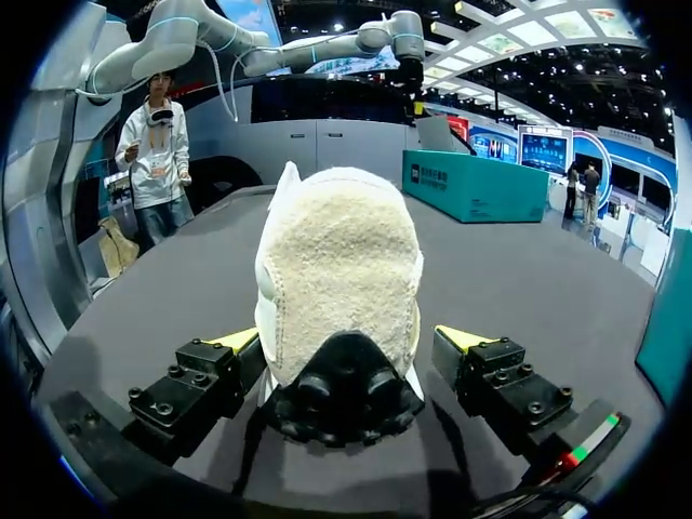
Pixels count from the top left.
The nearer to the camera, of point (202, 281) and point (319, 429), is point (319, 429).
Out of point (268, 144) and point (518, 231), closest to the camera is point (518, 231).
In camera coordinates, point (528, 221) has a depth of 44.9 centimeters.
The depth of point (231, 184) is 228.5 centimeters.
The straight-line distance between point (319, 429) and point (220, 138) is 283.6 centimeters.
